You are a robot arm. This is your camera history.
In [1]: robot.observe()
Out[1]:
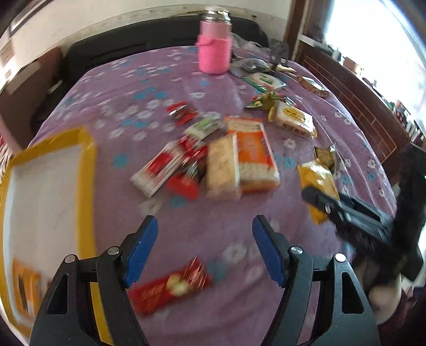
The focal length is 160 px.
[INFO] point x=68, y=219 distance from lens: 15.5 centimeters
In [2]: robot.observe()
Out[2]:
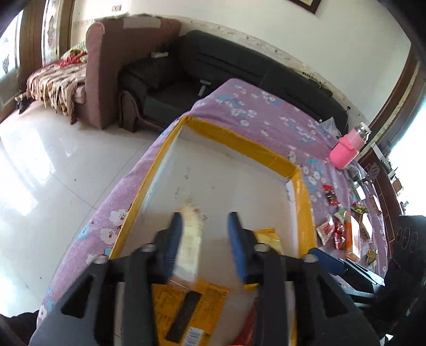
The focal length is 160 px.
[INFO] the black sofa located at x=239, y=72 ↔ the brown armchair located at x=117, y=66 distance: 99.2 centimeters
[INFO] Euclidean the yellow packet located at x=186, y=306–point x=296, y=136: 50.2 centimeters
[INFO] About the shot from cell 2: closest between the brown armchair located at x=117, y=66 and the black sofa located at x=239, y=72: The brown armchair
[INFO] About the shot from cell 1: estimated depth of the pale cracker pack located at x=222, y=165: 19.4 centimeters
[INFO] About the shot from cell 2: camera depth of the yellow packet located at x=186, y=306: 11.1 centimeters
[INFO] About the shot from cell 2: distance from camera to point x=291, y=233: 22.0 centimeters
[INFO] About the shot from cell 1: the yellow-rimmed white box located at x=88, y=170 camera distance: 17.4 centimeters
